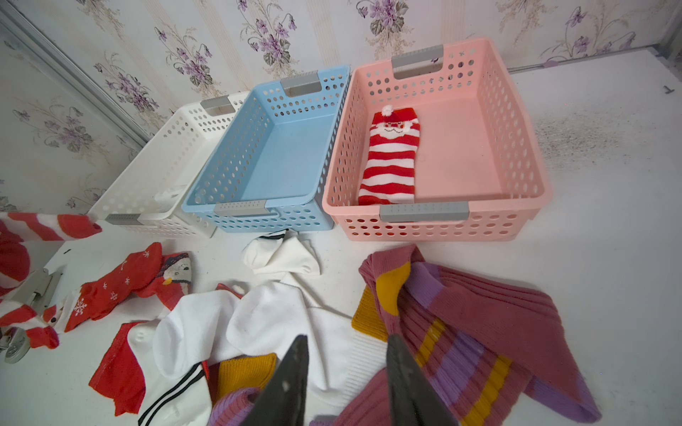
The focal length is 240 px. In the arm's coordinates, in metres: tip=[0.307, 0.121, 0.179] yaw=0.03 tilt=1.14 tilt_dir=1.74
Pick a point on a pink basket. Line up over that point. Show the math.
Pink basket: pixel (481, 182)
Spot straight below the gripper: (396, 383)
Offset right in the image ≈ 0.137 m
Offset up in the image ≈ 0.203 m
Image right, in the arm's axes = (cos(yaw), sin(yaw)) = (cos(0.03), sin(0.03)) = (1.000, 0.030)
Image up, in the arm's axes = (-sin(yaw), cos(yaw)) = (-0.030, 1.000)
Move = offset right · image right + offset up · image up = 0.137 · (1.000, 0.030) + 0.203 · (-0.030, 1.000) = (0.131, 0.207) m
Target = tip + move = (0.307, 0.121) + (0.131, 0.207) = (0.438, 0.328) m
Length of the move = √(0.131² + 0.207²) = 0.245 m
Already lined up (within 0.02 m)? 0.245 ≥ 0.02, so no
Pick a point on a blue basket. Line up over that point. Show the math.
Blue basket: pixel (256, 190)
Spot straight below the gripper: (396, 383)
Offset right in the image ≈ -0.217 m
Offset up in the image ≈ 0.277 m
Image right, in the arm's axes = (cos(yaw), sin(yaw)) = (cos(0.03), sin(0.03)) = (1.000, 0.030)
Image up, in the arm's axes = (-sin(yaw), cos(yaw)) = (-0.030, 1.000)
Move = offset right · image right + offset up · image up = -0.217 · (1.000, 0.030) + 0.277 · (-0.030, 1.000) = (-0.225, 0.270) m
Target = tip + move = (0.307, 0.121) + (-0.225, 0.270) = (0.082, 0.391) m
Length of the move = √((-0.225)² + 0.270²) = 0.351 m
Already lined up (within 0.02 m)? 0.351 ≥ 0.02, so no
